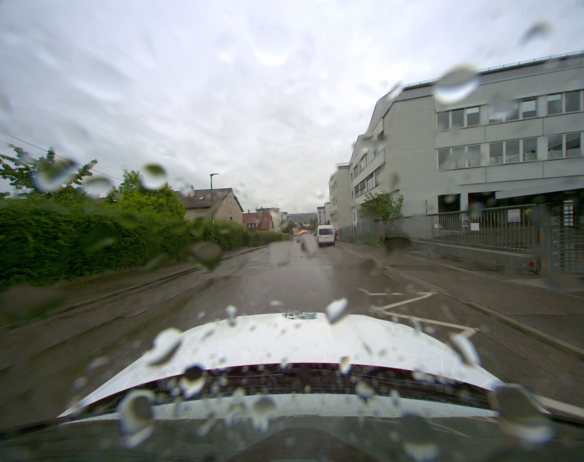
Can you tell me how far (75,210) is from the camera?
700cm

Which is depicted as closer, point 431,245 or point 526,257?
point 526,257

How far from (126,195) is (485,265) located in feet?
57.6

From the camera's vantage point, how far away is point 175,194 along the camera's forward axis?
49.9 ft

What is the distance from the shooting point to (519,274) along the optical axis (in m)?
6.59

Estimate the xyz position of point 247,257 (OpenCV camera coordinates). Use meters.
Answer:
(-3.43, 1.91, 15.43)

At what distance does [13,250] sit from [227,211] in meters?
27.2

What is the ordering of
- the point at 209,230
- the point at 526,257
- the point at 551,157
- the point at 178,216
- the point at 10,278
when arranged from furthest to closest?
the point at 551,157
the point at 209,230
the point at 178,216
the point at 526,257
the point at 10,278

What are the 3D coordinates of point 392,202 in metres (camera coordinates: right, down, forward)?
(9.81, -2.74, 22.31)

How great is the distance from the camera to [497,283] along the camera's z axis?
5.67 meters

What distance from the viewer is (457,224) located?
984cm

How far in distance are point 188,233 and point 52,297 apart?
743 centimetres

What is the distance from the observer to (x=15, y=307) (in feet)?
17.7

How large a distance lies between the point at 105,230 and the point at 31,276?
2.29 metres

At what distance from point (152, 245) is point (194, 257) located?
4.15m

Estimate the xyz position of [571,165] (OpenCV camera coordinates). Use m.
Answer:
(21.25, -4.84, 16.84)

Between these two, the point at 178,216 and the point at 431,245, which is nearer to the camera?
the point at 431,245

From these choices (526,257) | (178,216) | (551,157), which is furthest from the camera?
(551,157)

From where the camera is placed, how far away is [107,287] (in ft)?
22.4

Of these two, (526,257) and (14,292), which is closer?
(14,292)

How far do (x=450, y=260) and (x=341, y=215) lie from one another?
35.5 metres

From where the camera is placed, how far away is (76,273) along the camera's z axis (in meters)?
7.14

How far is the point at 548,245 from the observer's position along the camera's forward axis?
19.6 ft
